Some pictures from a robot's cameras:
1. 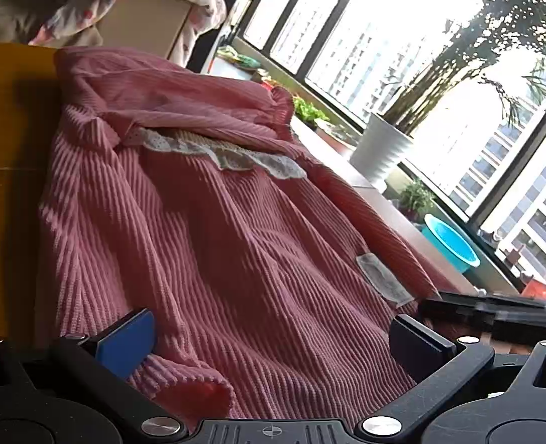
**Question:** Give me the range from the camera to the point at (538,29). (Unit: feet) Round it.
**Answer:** 5 feet

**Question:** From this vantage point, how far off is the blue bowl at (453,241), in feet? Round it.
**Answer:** 6 feet

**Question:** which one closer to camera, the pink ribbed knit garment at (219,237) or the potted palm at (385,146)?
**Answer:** the pink ribbed knit garment

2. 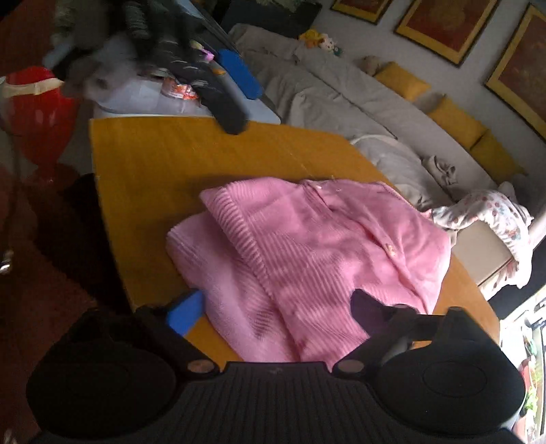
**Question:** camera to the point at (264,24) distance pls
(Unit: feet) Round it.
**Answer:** 6 feet

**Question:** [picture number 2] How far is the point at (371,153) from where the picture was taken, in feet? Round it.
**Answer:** 4 feet

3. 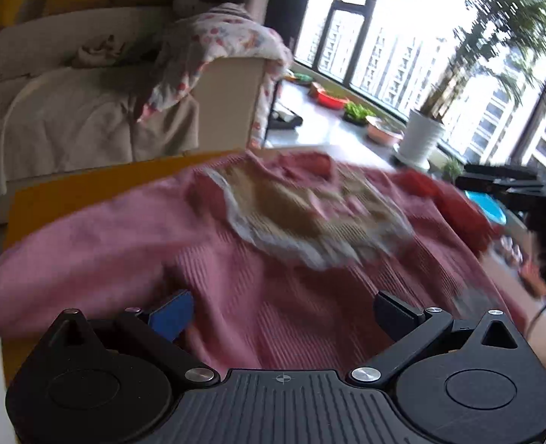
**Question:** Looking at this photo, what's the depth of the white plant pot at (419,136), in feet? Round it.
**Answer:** 6 feet

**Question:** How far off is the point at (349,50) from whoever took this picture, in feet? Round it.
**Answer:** 9 feet

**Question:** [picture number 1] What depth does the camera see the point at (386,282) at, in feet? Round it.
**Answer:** 1 foot

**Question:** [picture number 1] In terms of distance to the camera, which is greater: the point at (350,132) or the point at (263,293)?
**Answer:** the point at (350,132)

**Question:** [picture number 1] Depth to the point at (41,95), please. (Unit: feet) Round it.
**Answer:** 1 foot

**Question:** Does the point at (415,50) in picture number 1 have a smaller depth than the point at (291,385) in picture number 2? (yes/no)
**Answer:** no

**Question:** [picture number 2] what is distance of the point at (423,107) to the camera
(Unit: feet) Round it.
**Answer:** 5 feet

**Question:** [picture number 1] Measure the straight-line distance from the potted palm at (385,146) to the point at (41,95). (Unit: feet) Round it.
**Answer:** 7 feet

